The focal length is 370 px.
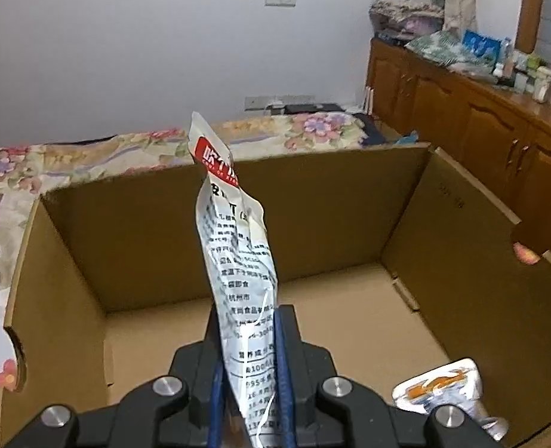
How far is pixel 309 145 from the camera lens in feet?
3.894

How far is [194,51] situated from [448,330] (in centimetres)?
180.5

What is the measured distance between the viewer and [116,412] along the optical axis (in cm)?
6.7

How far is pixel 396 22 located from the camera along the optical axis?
1669 mm

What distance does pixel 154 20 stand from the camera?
4.985 ft

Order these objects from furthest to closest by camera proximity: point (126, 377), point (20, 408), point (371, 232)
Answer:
1. point (371, 232)
2. point (126, 377)
3. point (20, 408)

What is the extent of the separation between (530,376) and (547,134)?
1.236 m

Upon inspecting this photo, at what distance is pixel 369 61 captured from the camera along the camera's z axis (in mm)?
2017

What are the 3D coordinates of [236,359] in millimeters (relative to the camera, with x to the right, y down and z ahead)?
(-10, 36, 93)

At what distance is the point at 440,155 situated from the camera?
276mm

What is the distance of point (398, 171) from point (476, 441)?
0.837ft

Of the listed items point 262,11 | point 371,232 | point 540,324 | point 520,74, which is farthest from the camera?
point 262,11

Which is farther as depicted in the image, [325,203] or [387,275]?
[387,275]

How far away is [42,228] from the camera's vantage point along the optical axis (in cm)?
19.0

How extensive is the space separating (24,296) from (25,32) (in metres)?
1.853

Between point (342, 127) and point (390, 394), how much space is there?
1178 mm

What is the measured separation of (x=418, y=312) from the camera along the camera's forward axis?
304 millimetres

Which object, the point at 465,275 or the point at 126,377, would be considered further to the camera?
the point at 465,275

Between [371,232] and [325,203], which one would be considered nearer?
[325,203]

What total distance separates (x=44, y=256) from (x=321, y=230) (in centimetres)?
20.8

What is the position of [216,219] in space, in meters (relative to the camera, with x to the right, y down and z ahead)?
(-0.020, -0.002, 0.124)

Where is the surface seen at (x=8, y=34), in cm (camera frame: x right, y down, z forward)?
(-129.2, -92.8, 126.1)

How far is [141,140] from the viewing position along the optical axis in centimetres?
112.9
